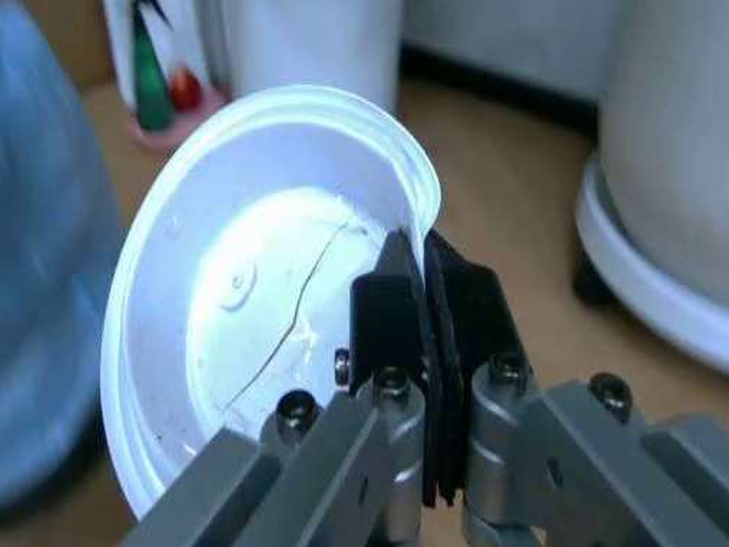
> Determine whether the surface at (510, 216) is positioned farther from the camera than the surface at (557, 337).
Yep
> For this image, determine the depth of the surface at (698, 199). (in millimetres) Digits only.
508
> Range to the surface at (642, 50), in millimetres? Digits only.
538
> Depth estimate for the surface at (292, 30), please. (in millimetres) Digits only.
780
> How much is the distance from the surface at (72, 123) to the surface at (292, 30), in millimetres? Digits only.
519
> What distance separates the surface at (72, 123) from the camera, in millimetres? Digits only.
325
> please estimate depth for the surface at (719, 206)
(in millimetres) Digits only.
493
